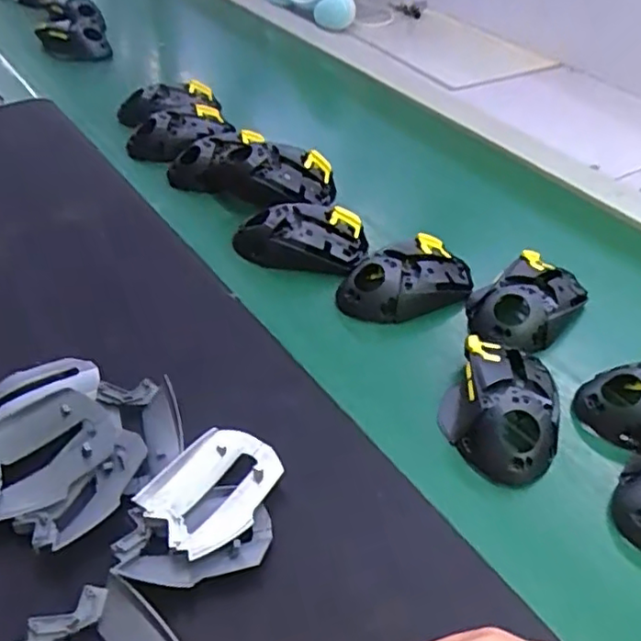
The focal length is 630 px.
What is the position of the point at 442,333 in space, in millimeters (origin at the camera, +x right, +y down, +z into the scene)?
(96, 11, 500)

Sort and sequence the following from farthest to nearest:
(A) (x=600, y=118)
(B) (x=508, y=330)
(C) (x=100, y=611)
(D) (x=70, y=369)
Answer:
1. (A) (x=600, y=118)
2. (B) (x=508, y=330)
3. (D) (x=70, y=369)
4. (C) (x=100, y=611)

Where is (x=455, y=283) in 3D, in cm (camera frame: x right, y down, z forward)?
(11.2, -3.1, 52.8)

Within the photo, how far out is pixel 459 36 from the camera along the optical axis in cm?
114.8

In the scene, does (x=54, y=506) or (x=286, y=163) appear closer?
(x=54, y=506)

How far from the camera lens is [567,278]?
528mm

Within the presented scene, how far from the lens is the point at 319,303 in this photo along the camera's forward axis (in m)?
0.529

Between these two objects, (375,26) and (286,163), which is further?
(375,26)

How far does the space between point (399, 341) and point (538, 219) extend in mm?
435

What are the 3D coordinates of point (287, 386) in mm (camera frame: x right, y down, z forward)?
(-22, 45, 431)

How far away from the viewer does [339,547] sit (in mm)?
354

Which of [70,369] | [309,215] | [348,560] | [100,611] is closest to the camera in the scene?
[100,611]

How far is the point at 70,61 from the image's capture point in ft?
2.832

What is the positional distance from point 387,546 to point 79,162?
490mm

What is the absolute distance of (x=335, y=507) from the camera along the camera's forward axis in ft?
1.198

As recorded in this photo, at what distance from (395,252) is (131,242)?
222mm

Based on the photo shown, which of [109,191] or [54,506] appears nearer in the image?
[54,506]

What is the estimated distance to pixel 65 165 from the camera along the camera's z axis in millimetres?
638

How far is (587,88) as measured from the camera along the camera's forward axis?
1.047 meters

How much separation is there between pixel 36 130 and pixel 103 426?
0.436 metres

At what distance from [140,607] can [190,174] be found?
44.5 cm

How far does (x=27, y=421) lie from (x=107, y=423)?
4.7 centimetres

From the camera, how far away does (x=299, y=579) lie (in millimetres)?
343
